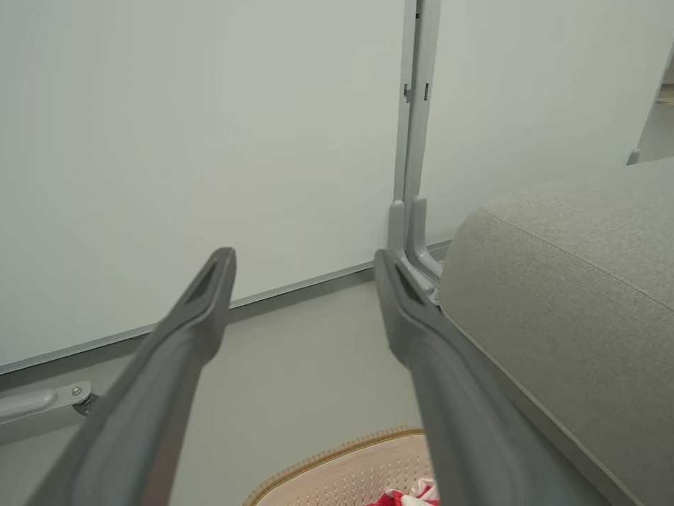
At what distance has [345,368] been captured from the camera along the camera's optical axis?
0.716 meters

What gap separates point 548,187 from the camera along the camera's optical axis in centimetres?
61.4

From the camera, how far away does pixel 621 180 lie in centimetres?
60.7

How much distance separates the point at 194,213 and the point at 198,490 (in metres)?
0.466

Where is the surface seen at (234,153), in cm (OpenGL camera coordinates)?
(-19.0, 18.6, -62.3)

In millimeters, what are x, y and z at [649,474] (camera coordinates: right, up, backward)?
(342, -242, -398)

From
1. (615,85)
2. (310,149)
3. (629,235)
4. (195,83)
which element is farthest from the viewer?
(615,85)

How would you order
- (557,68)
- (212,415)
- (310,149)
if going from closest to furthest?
(212,415), (310,149), (557,68)

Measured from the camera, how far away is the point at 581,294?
1.476ft

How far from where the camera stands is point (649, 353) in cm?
38.8

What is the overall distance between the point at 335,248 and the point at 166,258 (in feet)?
1.263

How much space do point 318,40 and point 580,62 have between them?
755 millimetres

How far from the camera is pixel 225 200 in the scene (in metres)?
0.657

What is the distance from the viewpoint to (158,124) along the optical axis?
54.0 cm

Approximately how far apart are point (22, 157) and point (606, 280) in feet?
2.703

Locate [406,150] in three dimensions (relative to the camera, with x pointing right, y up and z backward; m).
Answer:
(0.160, 0.238, -0.812)

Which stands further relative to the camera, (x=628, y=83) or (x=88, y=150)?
(x=628, y=83)

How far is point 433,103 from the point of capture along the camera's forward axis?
78.4 centimetres

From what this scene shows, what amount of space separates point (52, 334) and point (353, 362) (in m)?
0.604

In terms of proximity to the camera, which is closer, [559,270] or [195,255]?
[559,270]

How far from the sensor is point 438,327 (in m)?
0.080

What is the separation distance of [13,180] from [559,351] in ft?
2.721

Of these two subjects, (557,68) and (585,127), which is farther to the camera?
(585,127)
